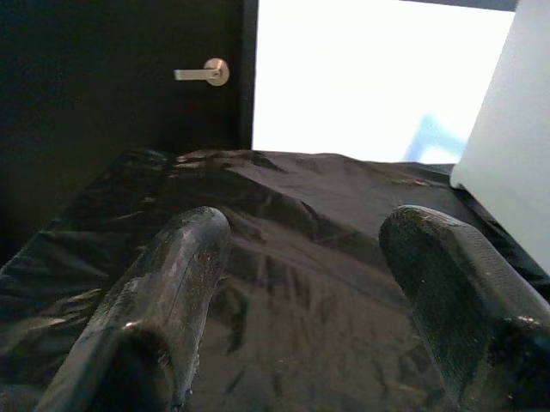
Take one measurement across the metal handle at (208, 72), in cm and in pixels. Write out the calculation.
Physical size ≈ 12.0 cm
Edges: (174, 72), (229, 72)
Apparent size = 229 − 174 = 55 px
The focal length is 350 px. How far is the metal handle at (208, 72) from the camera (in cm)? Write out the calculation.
Distance = focal length × physical size / apparent size = 350 × 12.0 / 55 = 76.4 cm
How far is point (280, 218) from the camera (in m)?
0.463
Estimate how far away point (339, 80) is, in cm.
75.4
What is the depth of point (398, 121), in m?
0.794
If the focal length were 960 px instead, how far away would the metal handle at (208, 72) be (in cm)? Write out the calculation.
Distance = focal length × physical size / apparent size = 960 × 12.0 / 55 = 209.5 cm
